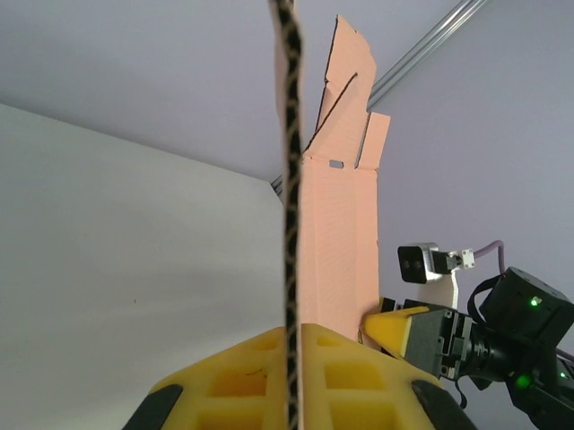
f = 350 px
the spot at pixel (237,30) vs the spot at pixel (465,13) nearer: The spot at pixel (237,30)
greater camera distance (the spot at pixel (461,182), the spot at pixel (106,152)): The spot at pixel (461,182)
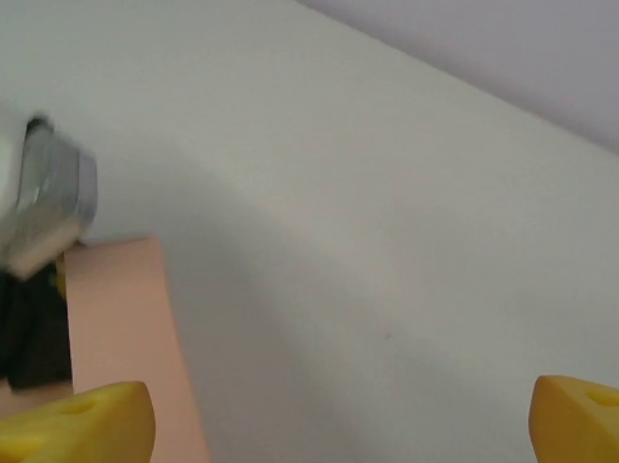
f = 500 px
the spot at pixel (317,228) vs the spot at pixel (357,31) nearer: The spot at pixel (317,228)
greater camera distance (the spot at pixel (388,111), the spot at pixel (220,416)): The spot at pixel (388,111)
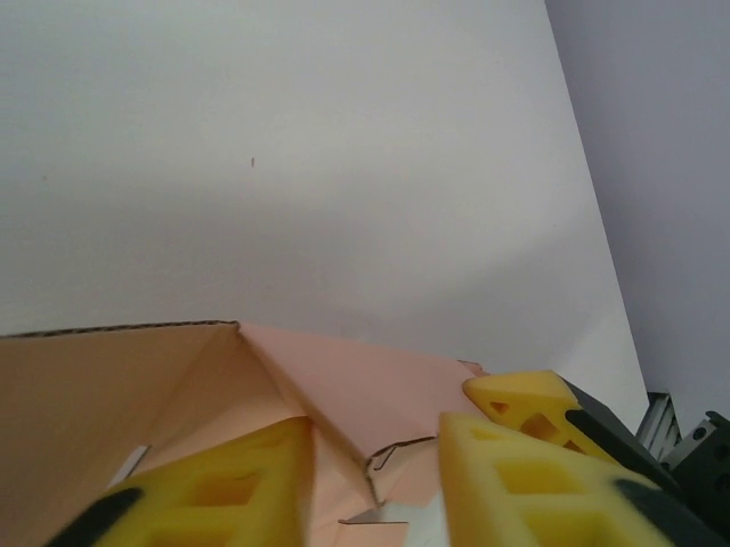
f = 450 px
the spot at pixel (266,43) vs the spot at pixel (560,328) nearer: The spot at pixel (266,43)
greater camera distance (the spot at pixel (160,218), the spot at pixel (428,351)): The spot at pixel (428,351)
